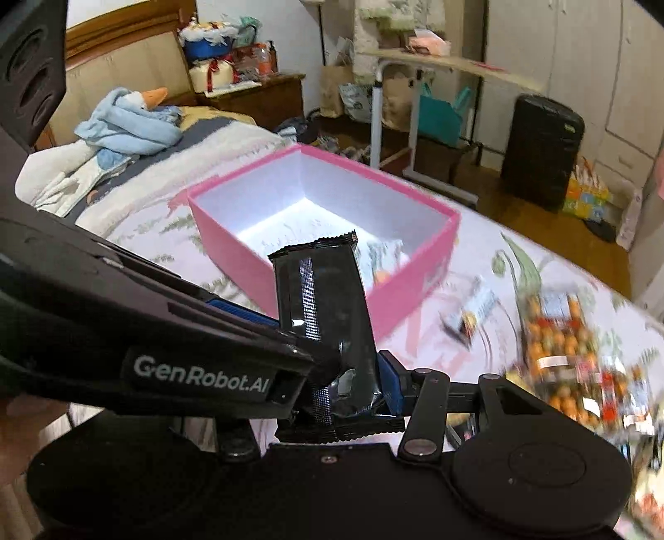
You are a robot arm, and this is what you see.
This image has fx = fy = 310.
So how far away from us is the spot at pixel 372,403 in this picture? No need to be exact.

~0.12 m

Compare the depth of the spot at pixel 482,148 and the blue plush toy located at 129,119; which is closer to the camera?

the blue plush toy located at 129,119

What's the distance from my viewpoint to the spot at pixel 209,514? No need to be exact.

~0.04 m

Estimate the camera's range to the spot at pixel 321,169. No need to be exact.

~0.46 m

